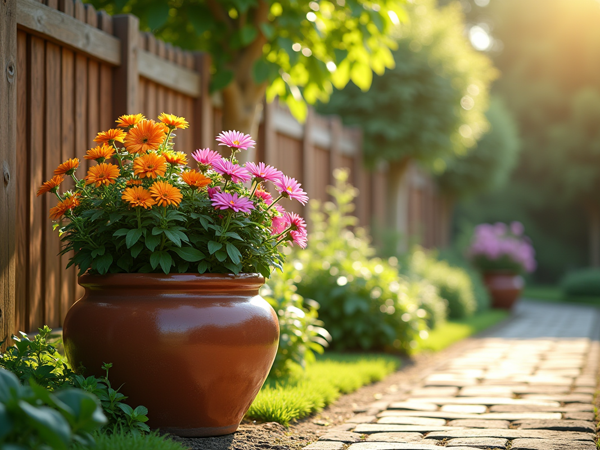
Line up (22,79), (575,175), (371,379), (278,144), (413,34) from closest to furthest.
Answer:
(22,79) → (371,379) → (278,144) → (413,34) → (575,175)

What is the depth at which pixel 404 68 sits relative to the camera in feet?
29.1

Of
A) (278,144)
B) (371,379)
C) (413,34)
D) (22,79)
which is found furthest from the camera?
(413,34)

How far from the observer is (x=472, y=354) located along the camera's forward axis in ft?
19.2

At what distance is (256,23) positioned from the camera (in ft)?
15.2

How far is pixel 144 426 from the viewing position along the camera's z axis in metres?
2.42

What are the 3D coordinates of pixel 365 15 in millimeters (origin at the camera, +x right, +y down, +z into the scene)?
(463, -1476, 4593)

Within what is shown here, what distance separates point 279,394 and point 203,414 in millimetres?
784

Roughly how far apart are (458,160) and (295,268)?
10.8 metres

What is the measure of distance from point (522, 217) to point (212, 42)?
65.1 ft

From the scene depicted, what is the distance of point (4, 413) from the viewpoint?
140cm

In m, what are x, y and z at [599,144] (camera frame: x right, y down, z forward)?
(9.38, -2.53, 20.53)

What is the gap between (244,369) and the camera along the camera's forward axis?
2620 mm

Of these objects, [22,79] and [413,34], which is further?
[413,34]

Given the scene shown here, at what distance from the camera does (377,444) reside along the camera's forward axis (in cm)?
275

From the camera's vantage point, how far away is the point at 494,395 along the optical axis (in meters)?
3.87

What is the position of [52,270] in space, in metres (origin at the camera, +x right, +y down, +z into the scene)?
(-1.32, 0.24, 3.44)

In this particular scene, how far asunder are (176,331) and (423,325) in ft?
11.7

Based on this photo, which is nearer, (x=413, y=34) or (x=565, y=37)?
(x=413, y=34)

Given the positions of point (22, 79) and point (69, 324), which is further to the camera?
point (22, 79)

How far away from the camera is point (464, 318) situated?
9.13 meters

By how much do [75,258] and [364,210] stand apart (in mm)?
6976

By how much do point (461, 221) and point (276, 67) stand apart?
59.5 ft
